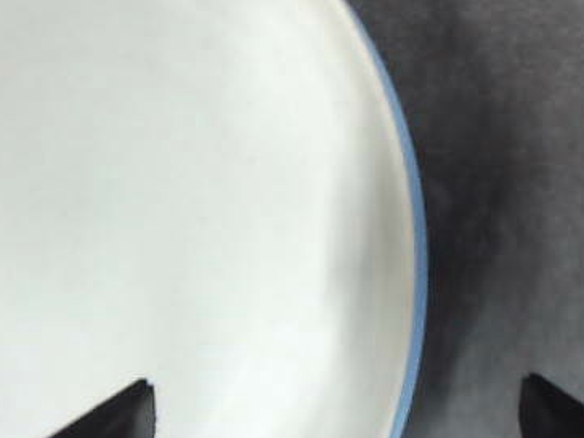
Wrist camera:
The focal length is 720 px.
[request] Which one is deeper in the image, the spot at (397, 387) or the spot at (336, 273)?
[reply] spot at (336, 273)
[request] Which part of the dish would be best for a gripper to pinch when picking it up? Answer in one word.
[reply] Rim
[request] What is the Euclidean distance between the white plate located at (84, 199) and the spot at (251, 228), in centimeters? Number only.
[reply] 5.3
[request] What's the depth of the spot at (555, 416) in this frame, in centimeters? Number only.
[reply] 10.2
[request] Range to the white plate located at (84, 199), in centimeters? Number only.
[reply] 20.5
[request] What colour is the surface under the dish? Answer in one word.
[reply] Grey
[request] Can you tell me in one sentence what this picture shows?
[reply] A close-up, slightly blurry view of part of a white plate with a blue rim on a dark grey surface, with dark gripper tips at the bottom edge.
